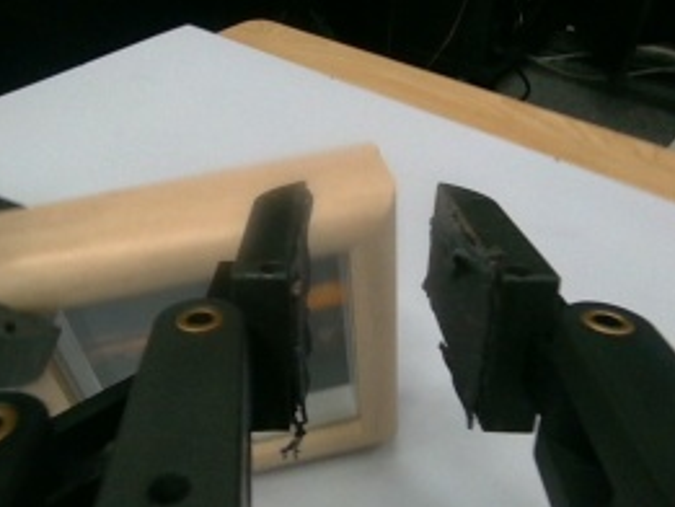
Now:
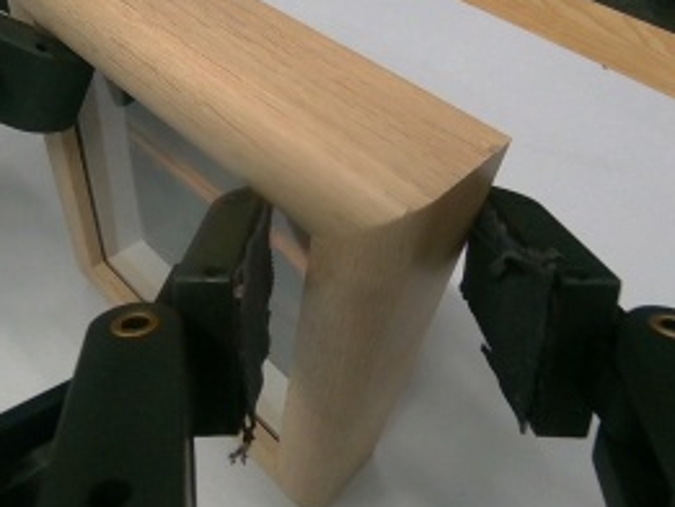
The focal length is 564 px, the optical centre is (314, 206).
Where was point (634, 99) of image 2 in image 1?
[584, 183]
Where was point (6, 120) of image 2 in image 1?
moved
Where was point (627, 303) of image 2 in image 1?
hidden
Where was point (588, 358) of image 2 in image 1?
on the gripper
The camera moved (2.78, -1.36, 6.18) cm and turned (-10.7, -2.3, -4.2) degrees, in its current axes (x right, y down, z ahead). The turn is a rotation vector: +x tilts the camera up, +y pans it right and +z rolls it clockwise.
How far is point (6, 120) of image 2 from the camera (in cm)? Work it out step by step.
In image 1: it moved, so can't triangulate
Depth by eye ~ 13.2 cm
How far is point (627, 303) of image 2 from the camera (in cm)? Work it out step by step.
In image 1: hidden, so can't triangulate
Depth by eye ~ 20.5 cm
